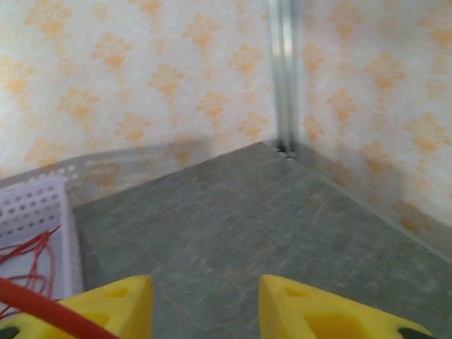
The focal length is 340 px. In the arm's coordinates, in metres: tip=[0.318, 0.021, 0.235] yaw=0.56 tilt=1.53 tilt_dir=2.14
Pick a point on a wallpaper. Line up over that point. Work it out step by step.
Wallpaper: at (390, 26)
Going straight down, the gripper lands: below the image
Error right in the image ≈ 0.217 m
Error up in the image ≈ 0.356 m
Image right, in the arm's axes = (cos(yaw), sin(yaw)) = (cos(0.56), sin(0.56)) = (0.847, 0.531)
Image up, in the arm's axes = (-sin(yaw), cos(yaw)) = (-0.531, 0.847)
Move = error right × image right + error up × image up = 0.217 × (0.847, 0.531) + 0.356 × (-0.531, 0.847) = (-0.005, 0.417) m
Target = tip + move = (0.318, 0.021) + (-0.005, 0.417) = (0.313, 0.438) m
Length of the move = √((-0.005)² + 0.417²) = 0.417 m
Lined up before moving (within 0.02 m)? 0.417 ≥ 0.02, so no
